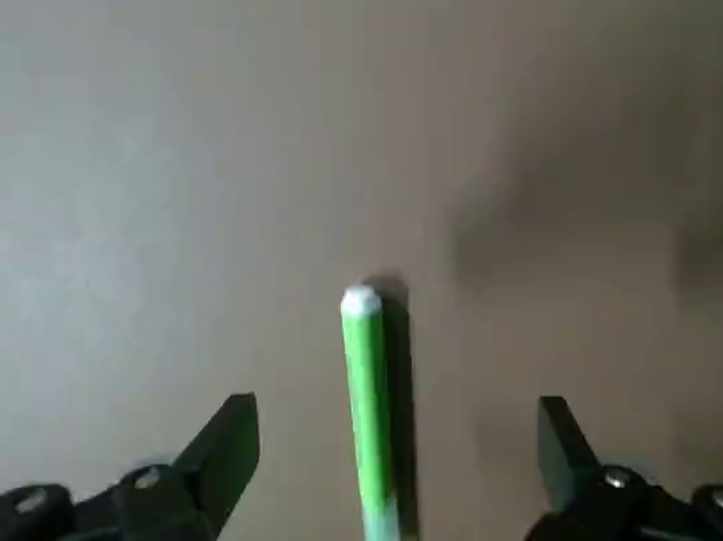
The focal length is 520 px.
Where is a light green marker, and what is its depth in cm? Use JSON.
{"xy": [362, 402], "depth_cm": 20.0}
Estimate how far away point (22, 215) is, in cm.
19.7
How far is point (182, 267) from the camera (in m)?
0.199
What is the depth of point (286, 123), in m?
0.180
